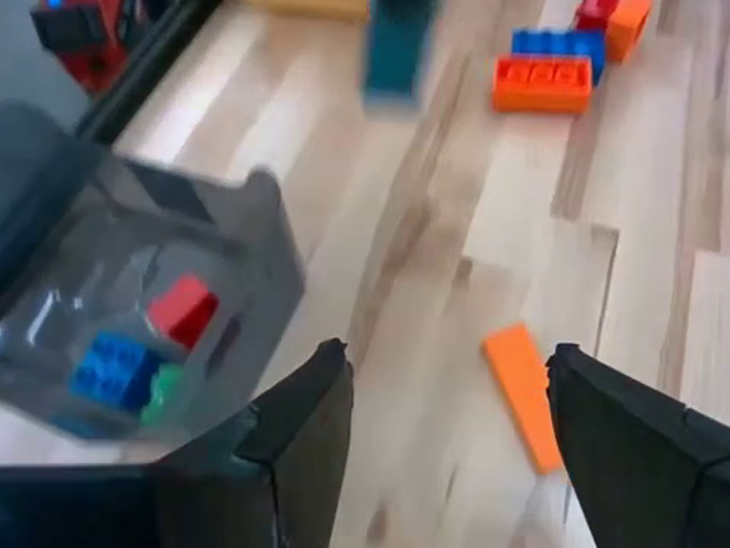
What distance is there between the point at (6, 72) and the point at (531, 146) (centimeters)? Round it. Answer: around 221 centimeters
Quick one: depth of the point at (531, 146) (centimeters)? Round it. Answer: around 33 centimeters
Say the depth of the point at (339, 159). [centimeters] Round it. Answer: around 35 centimeters
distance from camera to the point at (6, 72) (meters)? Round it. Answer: around 1.90 meters
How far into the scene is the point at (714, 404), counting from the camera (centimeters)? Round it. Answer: around 23 centimeters
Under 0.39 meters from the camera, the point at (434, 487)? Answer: yep
